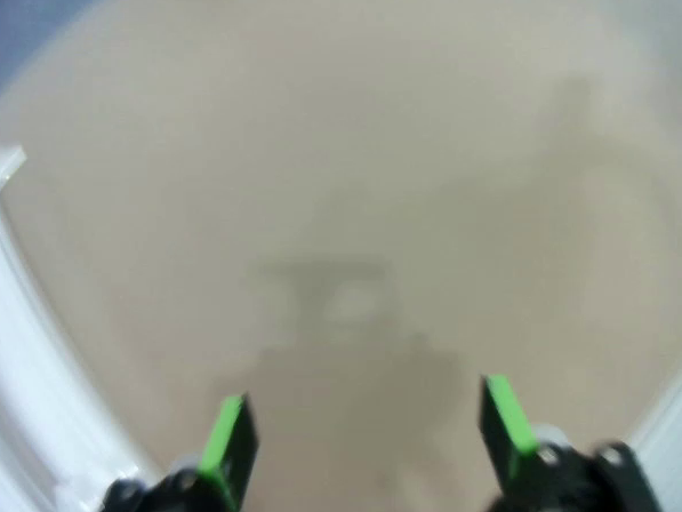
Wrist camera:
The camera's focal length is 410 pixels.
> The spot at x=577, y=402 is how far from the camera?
26.7 centimetres
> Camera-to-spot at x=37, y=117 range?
26.2 centimetres
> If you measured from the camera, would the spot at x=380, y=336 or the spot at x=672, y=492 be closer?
The spot at x=380, y=336
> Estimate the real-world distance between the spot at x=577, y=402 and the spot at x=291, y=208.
25.6 centimetres
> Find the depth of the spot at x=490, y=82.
28.6 centimetres
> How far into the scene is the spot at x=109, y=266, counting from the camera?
25.2 centimetres
